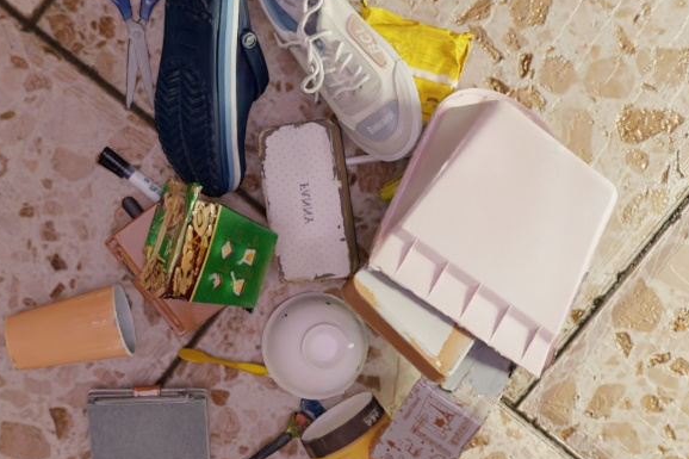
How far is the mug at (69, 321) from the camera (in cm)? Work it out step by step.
Endpoints: (5, 344), (133, 319)
True size ≈ 13.7 cm
Apparent size = √((133 - 5)² + (344 - 319)²) = 130 px
Focal length ≈ 1090 px
Depth = focal length · true size / apparent size = 1090 · 13.7 / 130 = 114.9 cm
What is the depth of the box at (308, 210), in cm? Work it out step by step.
Endpoints: (297, 122), (316, 281)
True size ≈ 16.8 cm
Apparent size = √((316 - 297)² + (281 - 122)²) = 160 px
Depth = focal length · true size / apparent size = 1090 · 16.8 / 160 = 114.5 cm
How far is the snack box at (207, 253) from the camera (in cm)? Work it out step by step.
Endpoints: (148, 231), (267, 272)
True size ≈ 12.5 cm
Apparent size = √((267 - 148)² + (272 - 231)²) = 126 px
Depth = focal length · true size / apparent size = 1090 · 12.5 / 126 = 108.1 cm
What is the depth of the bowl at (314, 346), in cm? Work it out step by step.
Endpoints: (260, 346), (368, 346)
True size ≈ 11.5 cm
Apparent size = 368 - 260 = 108 px
Depth = focal length · true size / apparent size = 1090 · 11.5 / 108 = 116.1 cm
